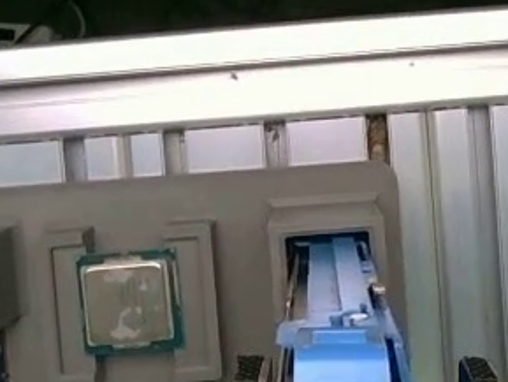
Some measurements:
Turn this picture through a half turn: is the grey parts tray at (32, 213) then on the right or left of it?

right

With x growing to the right, is centre_x minus the processor's x less than zero?

no

Suppose the image is cut down the middle and the two halves trade places. Would the processor then sit in the right-hand half?

yes

